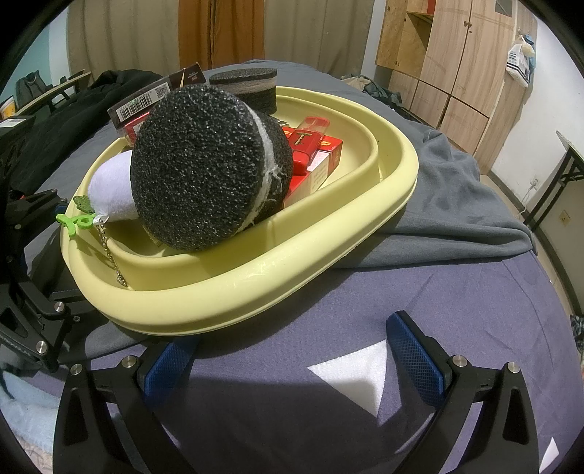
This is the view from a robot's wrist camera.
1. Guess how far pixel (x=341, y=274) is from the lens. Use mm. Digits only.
126
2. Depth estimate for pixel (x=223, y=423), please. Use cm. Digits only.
7.5
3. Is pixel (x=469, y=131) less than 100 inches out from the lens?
Yes
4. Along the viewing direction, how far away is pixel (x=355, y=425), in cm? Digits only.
7.6
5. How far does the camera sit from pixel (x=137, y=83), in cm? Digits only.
25.4
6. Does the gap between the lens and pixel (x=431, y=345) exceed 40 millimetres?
Yes
